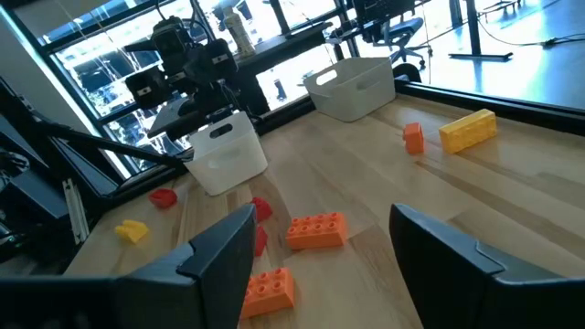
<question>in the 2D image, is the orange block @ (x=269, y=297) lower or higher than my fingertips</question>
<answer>In the 2D image, the orange block @ (x=269, y=297) appears lower than the fingertips.</answer>
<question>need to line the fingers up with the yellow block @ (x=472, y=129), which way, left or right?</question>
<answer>Right for the yellow block @ (x=472, y=129).</answer>
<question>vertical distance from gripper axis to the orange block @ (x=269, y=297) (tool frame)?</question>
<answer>Go 153 mm down.</answer>
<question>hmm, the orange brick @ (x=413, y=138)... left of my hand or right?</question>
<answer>Right, as far as I can tell.</answer>
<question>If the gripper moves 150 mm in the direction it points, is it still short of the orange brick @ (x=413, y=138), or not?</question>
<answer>Yes.</answer>
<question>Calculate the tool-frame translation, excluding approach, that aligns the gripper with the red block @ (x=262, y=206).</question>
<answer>The sideways and vertical offset from the gripper's axis to the red block @ (x=262, y=206) is 60 mm left and 146 mm down.</answer>
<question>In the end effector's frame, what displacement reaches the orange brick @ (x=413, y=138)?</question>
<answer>The TCP reaches the orange brick @ (x=413, y=138) after a tool-frame translation of 148 mm right, 52 mm down and 297 mm forward.</answer>
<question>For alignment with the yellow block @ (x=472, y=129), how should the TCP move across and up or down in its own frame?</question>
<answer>Move the gripper 206 mm right and 31 mm down.</answer>
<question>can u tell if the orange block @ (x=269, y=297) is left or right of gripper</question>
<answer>My answer: left.</answer>
